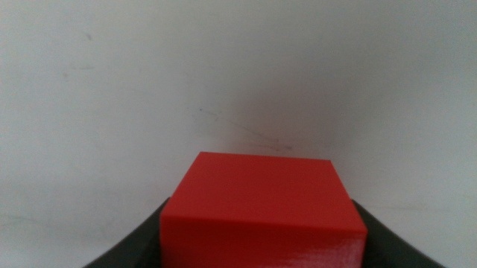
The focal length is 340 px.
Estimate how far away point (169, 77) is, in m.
0.13
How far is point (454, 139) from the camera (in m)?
0.13
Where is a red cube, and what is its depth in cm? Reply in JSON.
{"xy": [258, 212], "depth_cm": 8.8}
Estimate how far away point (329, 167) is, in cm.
12.5
